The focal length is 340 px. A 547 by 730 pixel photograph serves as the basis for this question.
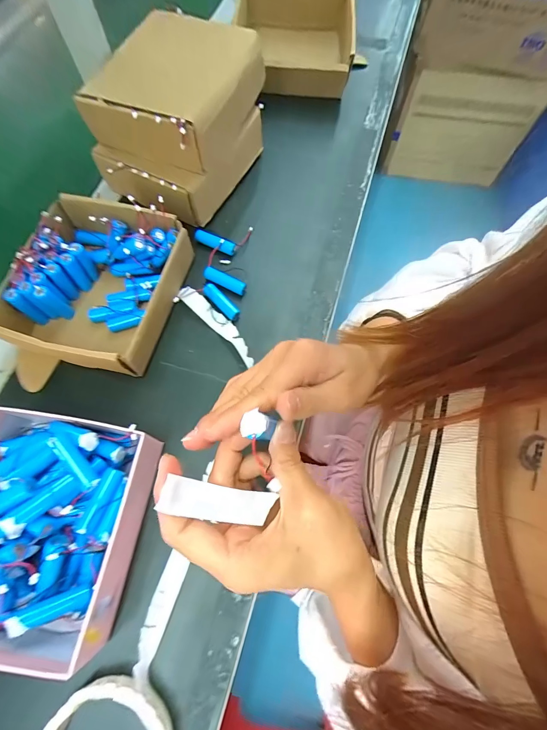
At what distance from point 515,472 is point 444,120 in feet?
5.603

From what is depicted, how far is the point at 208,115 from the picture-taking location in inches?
18.21

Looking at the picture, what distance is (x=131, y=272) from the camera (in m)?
0.376

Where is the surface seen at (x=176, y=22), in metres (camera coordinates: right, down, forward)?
(-0.105, -0.372, 0.367)

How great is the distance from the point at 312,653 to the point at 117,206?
1.548 ft

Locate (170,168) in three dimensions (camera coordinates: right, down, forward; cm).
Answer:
(-11.7, -22.3, 38.5)

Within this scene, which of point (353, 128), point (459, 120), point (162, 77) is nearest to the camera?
point (162, 77)

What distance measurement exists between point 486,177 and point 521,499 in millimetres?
1943

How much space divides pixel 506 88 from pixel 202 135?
1387mm

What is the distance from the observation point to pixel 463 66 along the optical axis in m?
1.188

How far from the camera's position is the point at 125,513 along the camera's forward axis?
277 millimetres

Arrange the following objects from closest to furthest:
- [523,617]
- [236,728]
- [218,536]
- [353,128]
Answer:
[523,617], [218,536], [353,128], [236,728]

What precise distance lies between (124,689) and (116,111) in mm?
503

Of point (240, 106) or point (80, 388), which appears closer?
point (80, 388)

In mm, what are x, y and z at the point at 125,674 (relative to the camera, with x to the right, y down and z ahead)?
(-117, 245, 268)

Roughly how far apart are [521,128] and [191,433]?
6.138 ft

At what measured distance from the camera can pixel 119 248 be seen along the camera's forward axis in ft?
1.204

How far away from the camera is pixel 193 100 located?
0.443 meters

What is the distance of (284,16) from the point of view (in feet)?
1.801

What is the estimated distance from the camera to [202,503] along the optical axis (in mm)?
176

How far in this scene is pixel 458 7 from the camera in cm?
100.2

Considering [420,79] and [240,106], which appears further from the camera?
[420,79]
